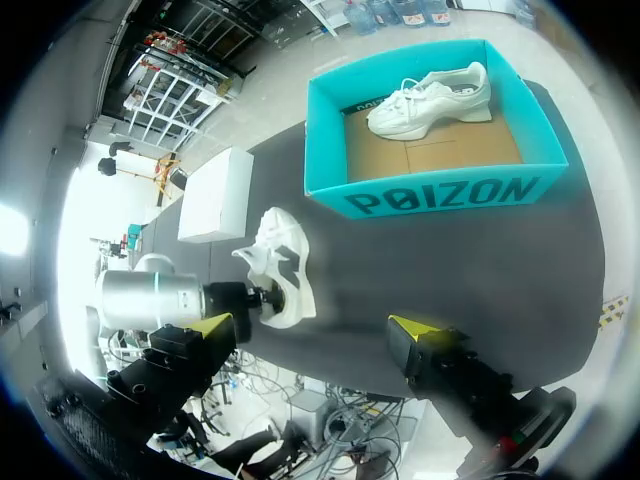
Question: Report the point-to-point distance between the point at <494, 265> and the point at <357, 214>. In inches, please. Just the number.
Answer: 11.1

Question: What's the z-distance of the point at <357, 214> from the camera, in inches? Just the number.
Answer: 15.5

Question: closer one? the point at <341, 113> / the point at <281, 161>
Answer: point at <341, 113>

Question: What's the distance from my viewpoint to the point at <445, 219>, in inches? Just the number.
Answer: 12.9

Question: What's the z-distance of the point at <415, 184> from the camera, in inches? Just the number.
Answer: 9.5

Question: I'd like to know the distance between the point at <445, 219> and the point at <460, 191>. In inches, please. Just the number.
Answer: 3.8

Question: I need to know if the point at <494, 265> is closer than 20 inches to the camera. Reply YES or NO.
Answer: YES

